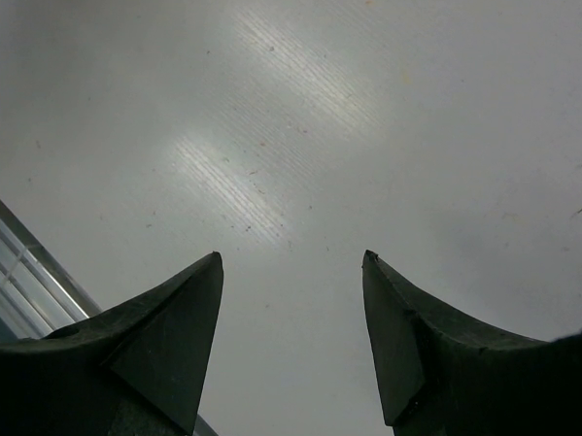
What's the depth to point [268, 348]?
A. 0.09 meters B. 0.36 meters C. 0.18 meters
B

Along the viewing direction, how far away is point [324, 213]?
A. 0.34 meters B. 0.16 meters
A

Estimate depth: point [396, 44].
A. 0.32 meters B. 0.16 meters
A

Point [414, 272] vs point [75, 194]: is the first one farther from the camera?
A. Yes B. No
B

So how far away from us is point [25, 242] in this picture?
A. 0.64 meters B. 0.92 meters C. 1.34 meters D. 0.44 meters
D

